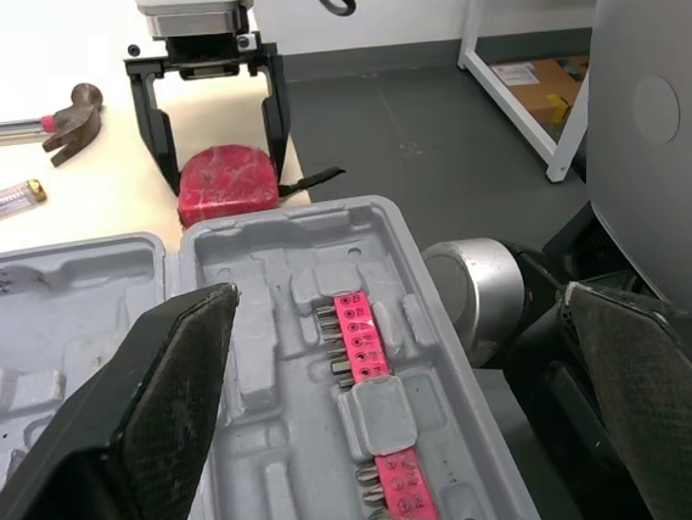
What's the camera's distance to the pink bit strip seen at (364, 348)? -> 21.9 cm
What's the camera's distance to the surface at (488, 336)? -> 32.3 cm
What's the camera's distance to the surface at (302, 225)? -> 26.8 cm
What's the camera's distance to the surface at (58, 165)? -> 32.3 cm
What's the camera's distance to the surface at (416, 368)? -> 22.1 cm
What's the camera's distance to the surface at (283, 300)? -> 24.2 cm
